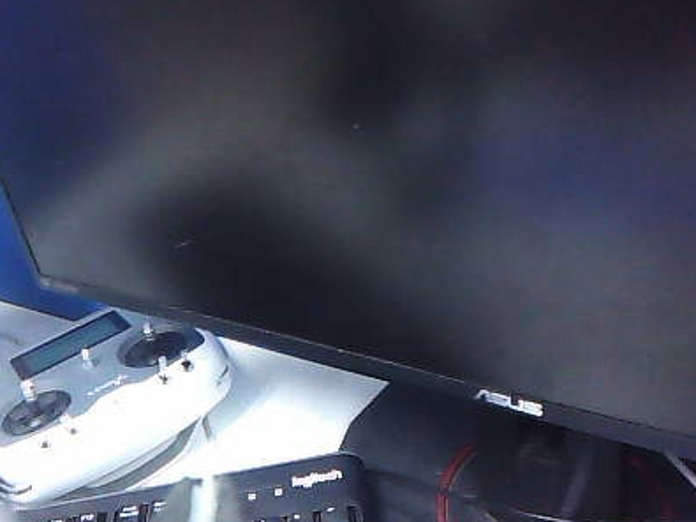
In the wrist camera, up or down from the end effector centerline, how far is the keyboard @ (x=307, y=514) in centimetres? Down: 31.5 cm
What is the lateral distance, with direction, from the gripper tips to the big dark monitor @ (x=393, y=64) in centimetres? Right: 4.7 cm
Which way should the end effector shift to line up with the keyboard @ (x=307, y=514), left or right? Right
